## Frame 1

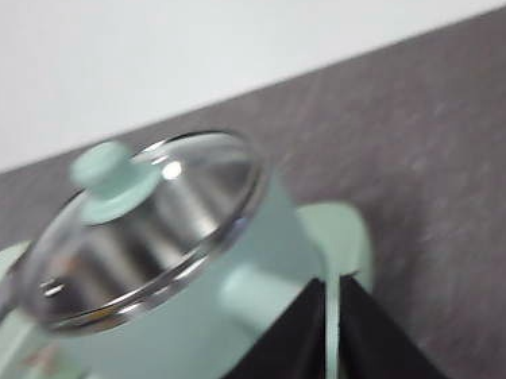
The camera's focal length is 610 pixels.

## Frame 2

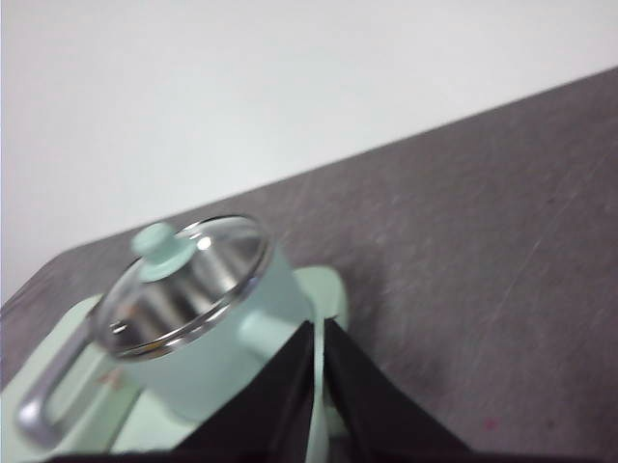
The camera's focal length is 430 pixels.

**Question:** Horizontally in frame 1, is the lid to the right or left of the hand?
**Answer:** Left.

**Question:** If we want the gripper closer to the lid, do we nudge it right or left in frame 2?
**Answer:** Left.

